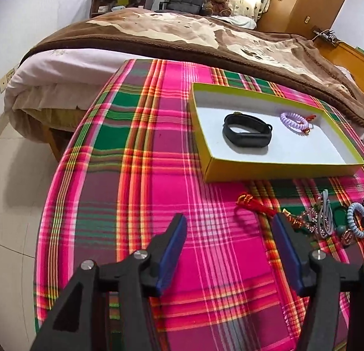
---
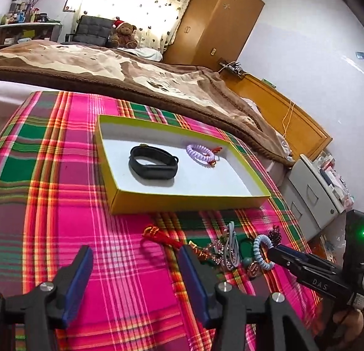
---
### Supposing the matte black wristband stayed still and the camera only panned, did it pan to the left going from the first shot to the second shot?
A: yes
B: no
B

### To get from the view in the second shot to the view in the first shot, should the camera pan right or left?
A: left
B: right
A

